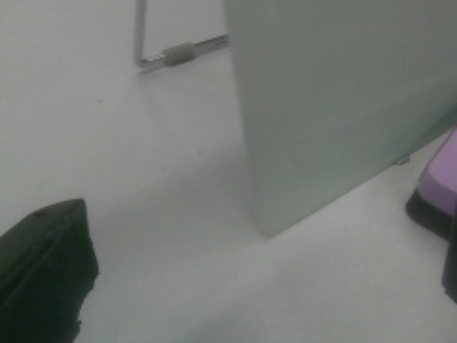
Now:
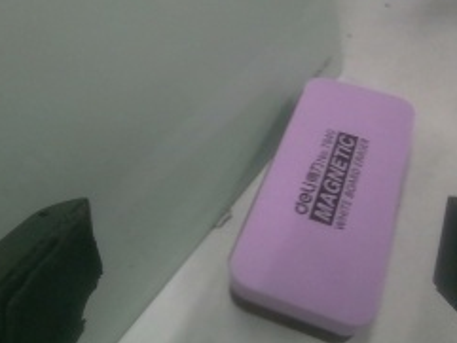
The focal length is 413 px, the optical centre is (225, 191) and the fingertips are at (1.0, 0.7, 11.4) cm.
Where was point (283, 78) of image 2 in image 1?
out of view
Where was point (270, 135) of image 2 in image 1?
[452, 112]
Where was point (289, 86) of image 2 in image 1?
out of view
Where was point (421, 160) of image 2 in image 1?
out of view
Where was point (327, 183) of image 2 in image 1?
out of view
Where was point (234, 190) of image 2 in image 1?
[414, 144]
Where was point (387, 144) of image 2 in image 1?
out of view
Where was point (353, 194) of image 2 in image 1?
out of view
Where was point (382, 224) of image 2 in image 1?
out of view
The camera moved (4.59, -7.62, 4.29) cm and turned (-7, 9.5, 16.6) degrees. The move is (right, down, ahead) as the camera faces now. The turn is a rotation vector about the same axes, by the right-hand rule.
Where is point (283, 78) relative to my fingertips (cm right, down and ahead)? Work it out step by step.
In image 1: out of view, so can't triangulate
Estimated depth ≈ 19.0 cm
Right of the camera = (x - centre x) * depth / focal length = (283 - 225) * 19.0 / 413 = 2.7 cm
Down from the camera = (y - centre y) * depth / focal length = (78 - 191) * 19.0 / 413 = -5.2 cm
Offset = (right, down, depth) - fingertips = (2.7, -5.2, 19.0) - (1.0, 0.7, 11.4) = (1.7, -5.9, 7.6) cm
If I closed now, would that point be between the fingertips? no
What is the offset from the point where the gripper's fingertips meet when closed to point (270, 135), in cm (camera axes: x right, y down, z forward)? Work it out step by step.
In image 1: (452, 112)
Lens distortion: small
Corrected for the turn = (452, 112) rotated by (7, -9.5, -16.6) degrees = (340, 15)
Shift in y = 15 - 135 = -120 px
Pixels from centre = 15 - 191 = -176 px
Depth = (focal length * move down - pixels from centre * move ahead) / shift = (413 * (-7.62) - (-176) * 4.29) / (-120) = (-3147.06 - (-755.04)) / (-120) = -2392.02 / (-120) = 19.9 cm
Right of the camera = (x - centre x) * depth / focal length = (270 - 225) * 19.9 / 413 = 2.2 cm
Down from the camera = (y - centre y) * depth / focal length = (135 - 191) * 19.9 / 413 = -2.7 cm
Offset = (right, down, depth) - fingertips = (2.2, -2.7, 19.9) - (1.0, 0.7, 11.4) = (1.2, -3.4, 8.5) cm
If I closed now, would that point be between the fingertips? no
